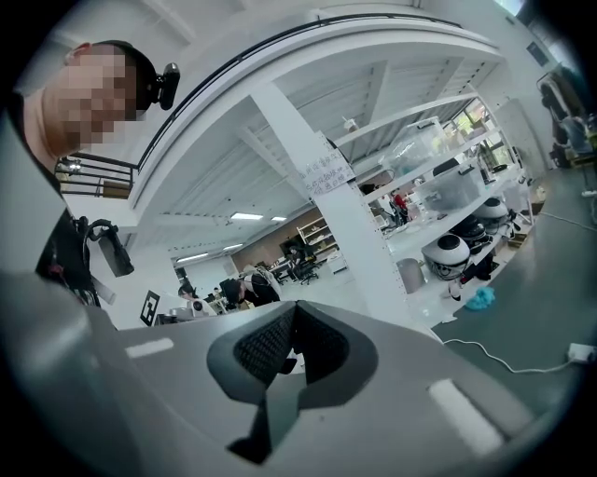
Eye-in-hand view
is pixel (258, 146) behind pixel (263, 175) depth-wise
no
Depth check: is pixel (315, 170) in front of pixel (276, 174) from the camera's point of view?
yes
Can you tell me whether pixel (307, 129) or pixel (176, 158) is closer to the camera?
That would be pixel (307, 129).
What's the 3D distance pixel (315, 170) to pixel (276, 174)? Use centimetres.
221 cm
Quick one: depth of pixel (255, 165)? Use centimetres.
Around 214 cm.
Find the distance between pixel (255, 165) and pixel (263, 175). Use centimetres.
Straight line: 42 cm.
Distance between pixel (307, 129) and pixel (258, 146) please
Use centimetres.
That's roughly 120 cm.
